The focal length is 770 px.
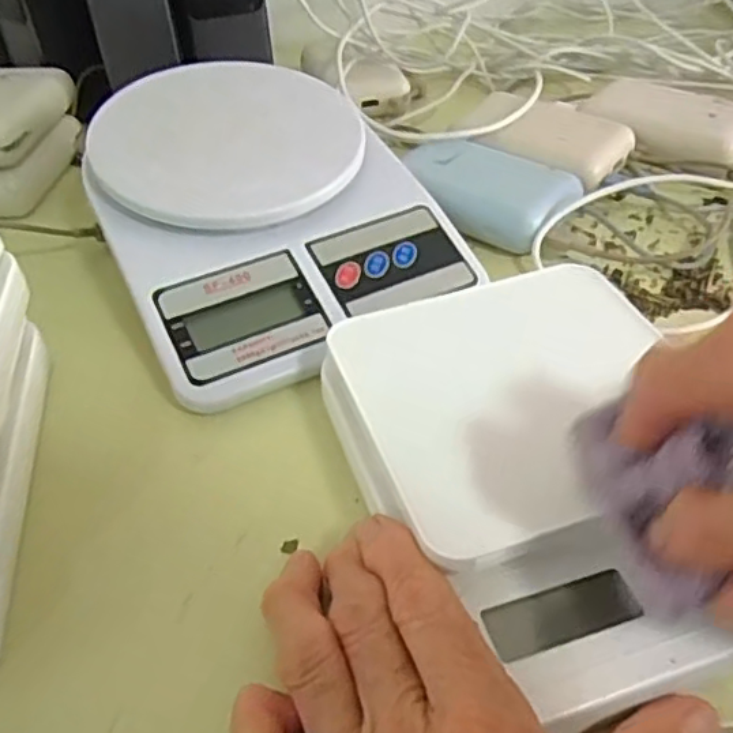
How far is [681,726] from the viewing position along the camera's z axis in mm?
214

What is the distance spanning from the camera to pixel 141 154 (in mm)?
390

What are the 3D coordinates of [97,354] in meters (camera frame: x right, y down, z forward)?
(-0.133, -0.006, 0.382)

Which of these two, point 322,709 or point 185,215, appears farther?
point 185,215

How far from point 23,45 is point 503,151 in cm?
34.4

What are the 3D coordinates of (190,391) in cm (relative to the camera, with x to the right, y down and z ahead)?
(-7.5, 1.1, 32.8)

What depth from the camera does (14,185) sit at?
46.8 centimetres

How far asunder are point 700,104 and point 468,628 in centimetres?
38.7

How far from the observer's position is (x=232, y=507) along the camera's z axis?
11.86 inches

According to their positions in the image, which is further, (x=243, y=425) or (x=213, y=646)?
(x=243, y=425)

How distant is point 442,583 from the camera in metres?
0.230

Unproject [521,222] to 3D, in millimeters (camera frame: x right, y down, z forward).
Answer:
(79, -74, 396)

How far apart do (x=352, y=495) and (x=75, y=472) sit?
0.120m

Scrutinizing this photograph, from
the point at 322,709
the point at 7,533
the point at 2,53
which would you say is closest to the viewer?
the point at 322,709

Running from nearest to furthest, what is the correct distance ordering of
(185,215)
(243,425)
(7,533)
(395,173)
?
(7,533) → (243,425) → (185,215) → (395,173)

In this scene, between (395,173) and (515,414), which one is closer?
(515,414)

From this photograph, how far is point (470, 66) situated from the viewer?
1.892 feet

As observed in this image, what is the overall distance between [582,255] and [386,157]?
4.60 inches

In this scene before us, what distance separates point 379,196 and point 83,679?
259 mm

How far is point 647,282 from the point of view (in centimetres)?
38.5

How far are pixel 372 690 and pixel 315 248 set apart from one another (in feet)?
0.717

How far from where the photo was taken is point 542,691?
216 millimetres

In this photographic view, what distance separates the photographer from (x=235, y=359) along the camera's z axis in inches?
13.27
